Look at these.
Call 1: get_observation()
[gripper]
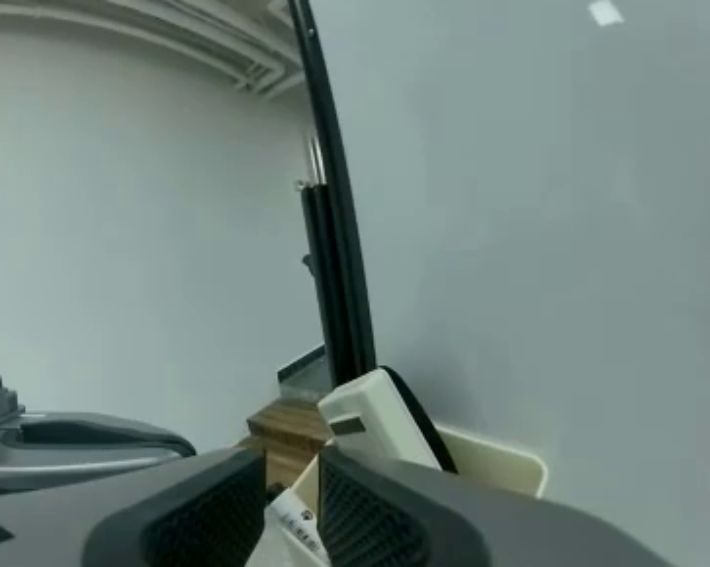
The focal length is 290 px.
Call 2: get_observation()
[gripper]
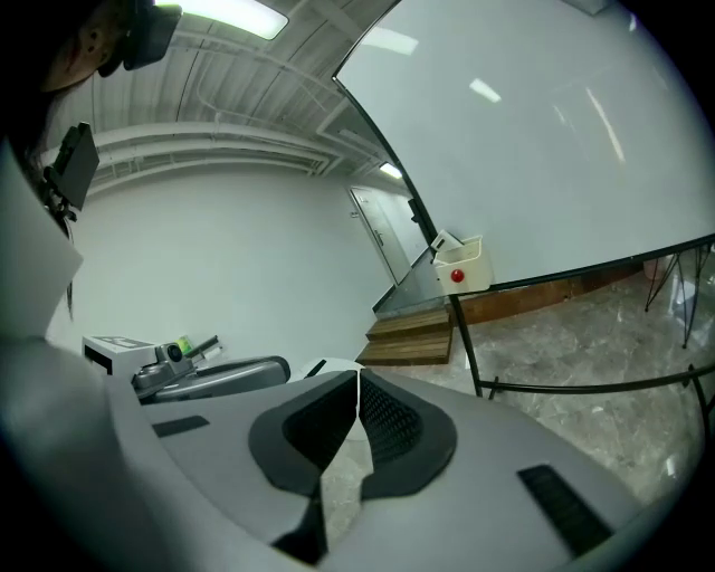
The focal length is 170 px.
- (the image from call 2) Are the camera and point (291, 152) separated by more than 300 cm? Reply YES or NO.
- NO.
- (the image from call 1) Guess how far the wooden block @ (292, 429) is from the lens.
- Approx. 152.0 cm.
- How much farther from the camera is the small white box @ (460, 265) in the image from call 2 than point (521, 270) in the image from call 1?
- 21.1 cm.
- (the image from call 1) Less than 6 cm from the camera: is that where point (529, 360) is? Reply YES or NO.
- NO.
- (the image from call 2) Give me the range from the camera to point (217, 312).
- Approx. 100.9 cm.
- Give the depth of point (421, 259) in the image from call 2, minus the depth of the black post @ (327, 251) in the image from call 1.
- 396.4 cm.
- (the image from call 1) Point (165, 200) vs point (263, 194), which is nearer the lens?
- Point (165, 200).
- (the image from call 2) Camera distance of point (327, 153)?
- Approx. 203.0 cm.
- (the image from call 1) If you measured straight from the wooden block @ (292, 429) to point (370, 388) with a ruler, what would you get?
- Approx. 161.0 cm.
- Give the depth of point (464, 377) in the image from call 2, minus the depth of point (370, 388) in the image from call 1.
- 87.2 cm.
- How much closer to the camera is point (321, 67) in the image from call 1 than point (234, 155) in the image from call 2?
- 102.5 cm.
